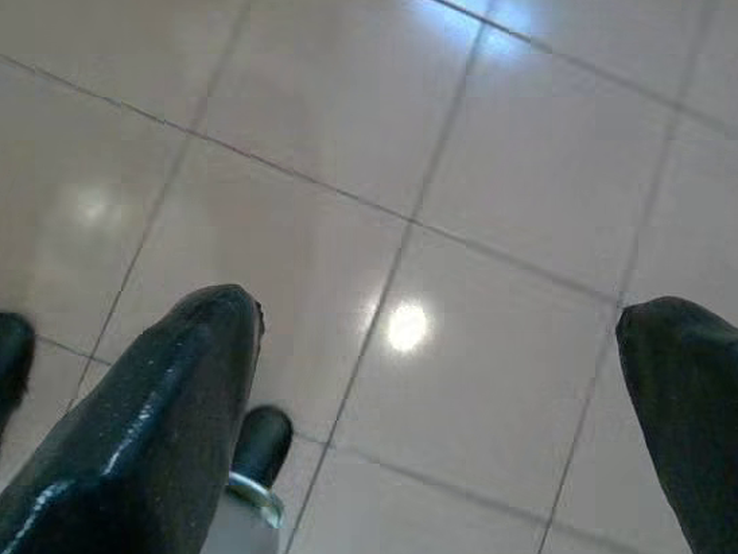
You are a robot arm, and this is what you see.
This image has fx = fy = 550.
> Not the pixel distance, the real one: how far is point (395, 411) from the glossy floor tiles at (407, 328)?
10.6 cm
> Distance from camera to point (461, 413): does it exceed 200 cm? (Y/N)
N
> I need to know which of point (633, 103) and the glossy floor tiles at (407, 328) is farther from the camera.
point (633, 103)
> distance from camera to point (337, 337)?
68.6 cm
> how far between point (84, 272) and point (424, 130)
46.1 cm
